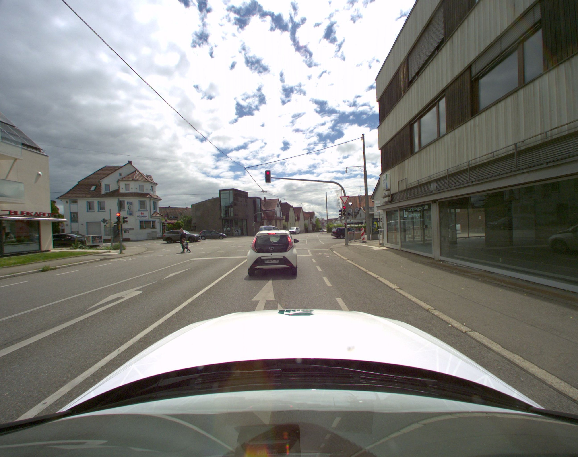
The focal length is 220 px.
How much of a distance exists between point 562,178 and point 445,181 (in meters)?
3.38

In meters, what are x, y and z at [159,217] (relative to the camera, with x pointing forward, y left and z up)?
(39.00, 24.13, 1.64)

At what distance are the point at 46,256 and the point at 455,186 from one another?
71.4ft

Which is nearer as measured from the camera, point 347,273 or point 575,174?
point 575,174

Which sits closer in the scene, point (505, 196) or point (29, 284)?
point (29, 284)

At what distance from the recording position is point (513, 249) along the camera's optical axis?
9.08 m

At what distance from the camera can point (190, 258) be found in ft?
40.3

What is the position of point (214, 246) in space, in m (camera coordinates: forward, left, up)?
(21.28, 7.76, -1.85)

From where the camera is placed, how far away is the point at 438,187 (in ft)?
26.9

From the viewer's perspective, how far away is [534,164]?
15.3 ft

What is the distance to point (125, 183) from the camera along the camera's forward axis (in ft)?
120

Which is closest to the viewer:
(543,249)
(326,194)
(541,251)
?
(541,251)

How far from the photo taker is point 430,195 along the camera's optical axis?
813 cm

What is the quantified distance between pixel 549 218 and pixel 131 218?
46.7m

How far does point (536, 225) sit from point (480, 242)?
3.32m

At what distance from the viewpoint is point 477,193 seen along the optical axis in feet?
21.2

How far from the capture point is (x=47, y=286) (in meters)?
6.93

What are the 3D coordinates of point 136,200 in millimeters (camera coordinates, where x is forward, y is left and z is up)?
(36759, 26668, 4555)

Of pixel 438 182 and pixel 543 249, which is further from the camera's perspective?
pixel 543 249

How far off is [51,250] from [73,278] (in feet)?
44.7

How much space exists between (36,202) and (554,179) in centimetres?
2677

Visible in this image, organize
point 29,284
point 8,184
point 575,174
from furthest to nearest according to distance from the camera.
1. point 8,184
2. point 29,284
3. point 575,174

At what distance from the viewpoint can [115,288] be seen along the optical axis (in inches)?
242
